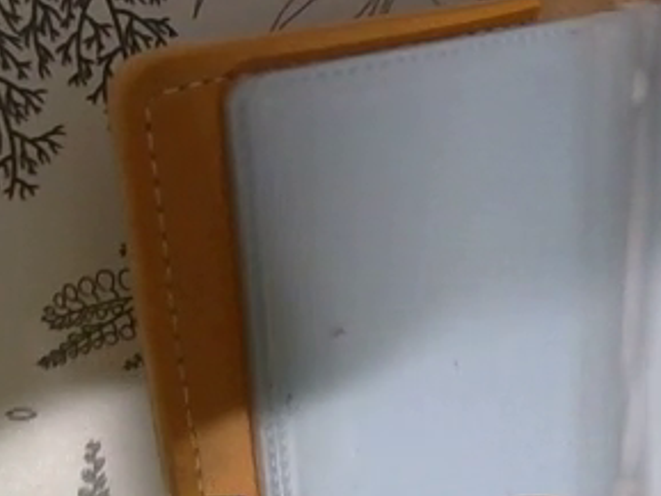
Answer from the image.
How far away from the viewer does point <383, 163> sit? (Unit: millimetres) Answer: about 105 millimetres
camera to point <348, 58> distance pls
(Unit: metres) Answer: about 0.098 metres
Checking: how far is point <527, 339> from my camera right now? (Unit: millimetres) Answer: about 127 millimetres
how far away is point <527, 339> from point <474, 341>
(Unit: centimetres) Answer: about 1.0 centimetres
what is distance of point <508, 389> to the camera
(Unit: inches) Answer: about 5.0 inches
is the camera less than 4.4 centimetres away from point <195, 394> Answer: nope
